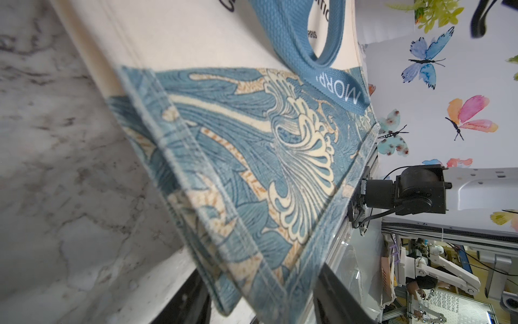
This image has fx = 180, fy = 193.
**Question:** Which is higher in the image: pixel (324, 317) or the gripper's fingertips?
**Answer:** The gripper's fingertips

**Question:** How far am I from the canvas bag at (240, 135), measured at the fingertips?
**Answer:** 0.065 m

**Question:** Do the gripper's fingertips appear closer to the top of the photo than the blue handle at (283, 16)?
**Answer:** No

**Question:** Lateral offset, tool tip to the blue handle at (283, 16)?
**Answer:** 0.012 m to the right

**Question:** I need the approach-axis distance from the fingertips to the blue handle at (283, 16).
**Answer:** 0.058 m

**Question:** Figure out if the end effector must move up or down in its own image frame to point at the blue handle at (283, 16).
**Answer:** Up

